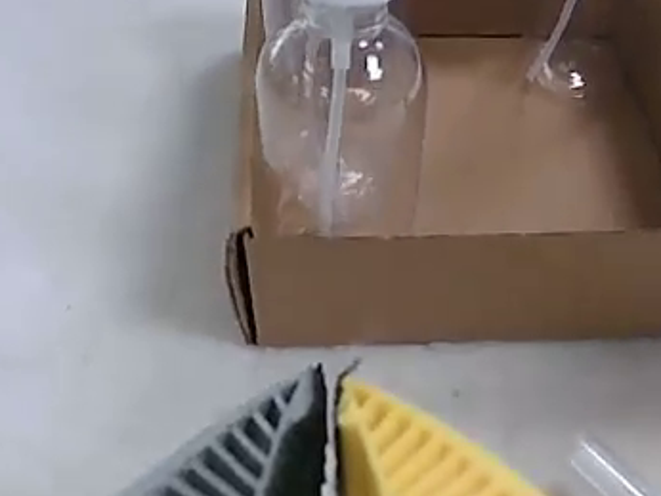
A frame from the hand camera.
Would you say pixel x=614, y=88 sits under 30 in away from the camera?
Yes.

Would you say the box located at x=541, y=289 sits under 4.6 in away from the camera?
No.

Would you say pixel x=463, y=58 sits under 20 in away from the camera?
Yes.

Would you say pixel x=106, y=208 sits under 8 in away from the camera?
No.

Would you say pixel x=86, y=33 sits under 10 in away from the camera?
No.

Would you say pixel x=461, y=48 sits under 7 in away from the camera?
No.

